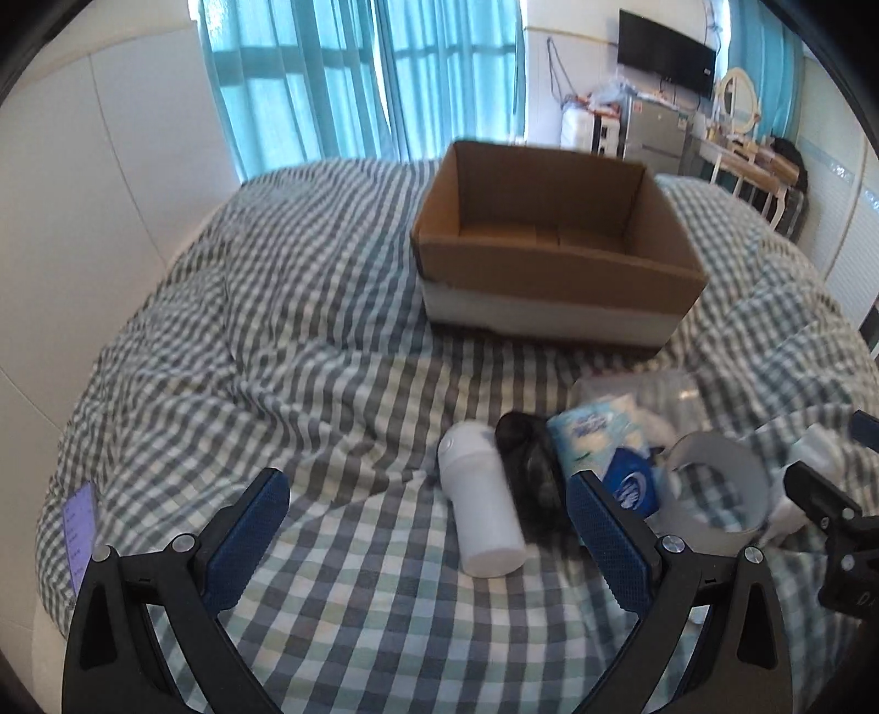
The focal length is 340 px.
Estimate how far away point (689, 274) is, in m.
0.167
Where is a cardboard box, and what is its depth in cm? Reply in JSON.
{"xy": [563, 268], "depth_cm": 19.4}
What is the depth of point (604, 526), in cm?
7.7
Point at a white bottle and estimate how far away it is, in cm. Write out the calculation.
Pixel: (471, 467)
Endpoints: (452, 506), (510, 492)
Size in the image = √((510 − 452)² + (506 − 492)²) = 60 px
Actual size ≈ 3.1 cm
Depth = focal length × actual size ÷ size in the image = 340 × 3.1 ÷ 60 = 17.6 cm
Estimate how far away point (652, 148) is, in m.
1.234
